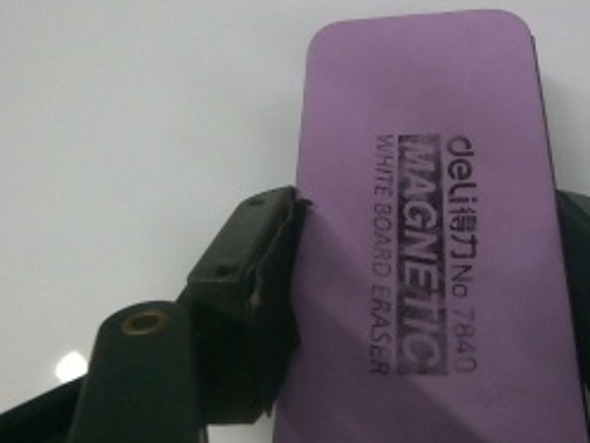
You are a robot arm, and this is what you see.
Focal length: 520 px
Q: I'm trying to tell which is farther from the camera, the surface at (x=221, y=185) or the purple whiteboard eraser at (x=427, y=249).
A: The surface at (x=221, y=185).
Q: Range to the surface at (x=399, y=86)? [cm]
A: About 9.2 cm.
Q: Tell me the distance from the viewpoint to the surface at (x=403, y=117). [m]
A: About 0.090 m.
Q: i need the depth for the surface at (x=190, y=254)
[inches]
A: About 5.4 in.
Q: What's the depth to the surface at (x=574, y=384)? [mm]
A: About 69 mm.
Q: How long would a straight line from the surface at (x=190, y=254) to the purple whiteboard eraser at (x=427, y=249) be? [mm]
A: About 75 mm.
